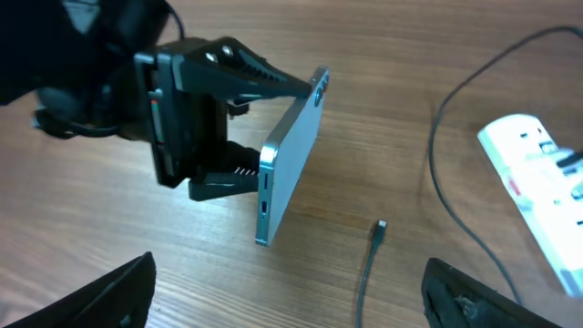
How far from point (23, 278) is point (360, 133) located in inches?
21.60

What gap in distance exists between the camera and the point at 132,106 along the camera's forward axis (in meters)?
0.206

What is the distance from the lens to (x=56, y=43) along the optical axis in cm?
17.5

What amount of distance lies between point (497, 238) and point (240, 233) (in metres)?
0.315

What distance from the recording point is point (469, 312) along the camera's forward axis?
0.072 meters

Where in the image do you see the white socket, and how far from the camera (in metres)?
(537, 182), 0.302 metres

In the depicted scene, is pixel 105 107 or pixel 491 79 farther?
pixel 491 79

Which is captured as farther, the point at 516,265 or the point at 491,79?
the point at 491,79

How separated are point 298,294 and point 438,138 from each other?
0.893 ft

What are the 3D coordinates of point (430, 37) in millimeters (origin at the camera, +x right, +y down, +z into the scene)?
(212, -187, 438)

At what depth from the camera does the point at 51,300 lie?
426 mm

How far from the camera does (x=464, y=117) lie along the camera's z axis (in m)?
0.392

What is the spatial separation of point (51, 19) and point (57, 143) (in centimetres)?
43.6

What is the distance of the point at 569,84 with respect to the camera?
380 millimetres

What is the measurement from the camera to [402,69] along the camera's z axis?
431 mm

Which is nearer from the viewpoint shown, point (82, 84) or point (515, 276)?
point (82, 84)

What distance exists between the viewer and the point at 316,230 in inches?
15.11

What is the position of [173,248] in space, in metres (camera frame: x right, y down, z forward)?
(-0.162, 0.120, 0.414)
